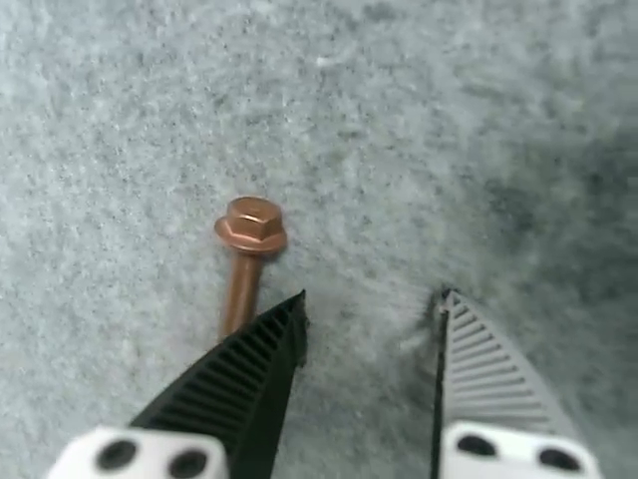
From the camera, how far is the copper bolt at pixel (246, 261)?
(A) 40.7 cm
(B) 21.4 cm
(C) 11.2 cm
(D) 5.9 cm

C

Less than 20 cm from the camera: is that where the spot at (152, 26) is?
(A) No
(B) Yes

B

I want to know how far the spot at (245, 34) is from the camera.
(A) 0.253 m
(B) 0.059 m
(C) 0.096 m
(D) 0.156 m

C

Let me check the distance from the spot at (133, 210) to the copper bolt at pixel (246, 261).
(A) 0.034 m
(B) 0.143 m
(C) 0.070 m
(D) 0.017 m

A

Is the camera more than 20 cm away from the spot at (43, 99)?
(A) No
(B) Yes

A

